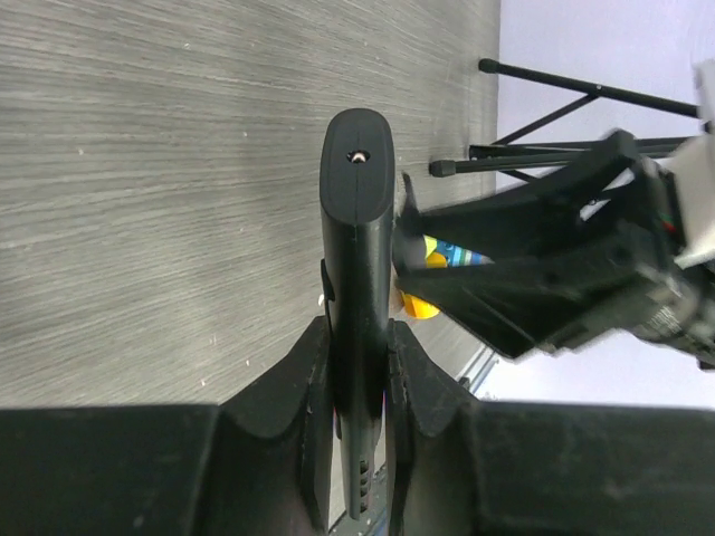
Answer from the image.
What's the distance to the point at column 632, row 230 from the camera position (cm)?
~20.4 centimetres

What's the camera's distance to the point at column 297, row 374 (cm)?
~9.8 centimetres

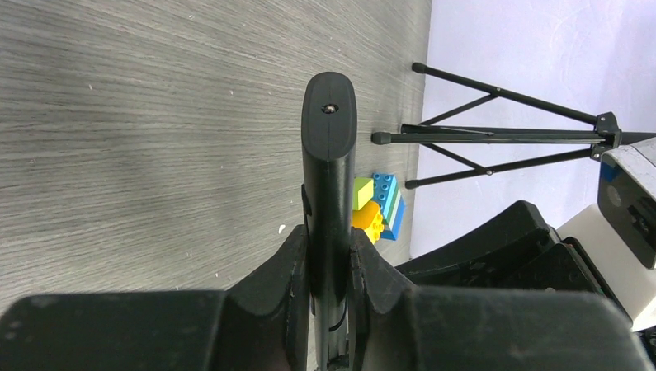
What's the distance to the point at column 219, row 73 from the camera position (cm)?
~24.1 centimetres

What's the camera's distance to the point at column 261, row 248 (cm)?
~30.4 centimetres

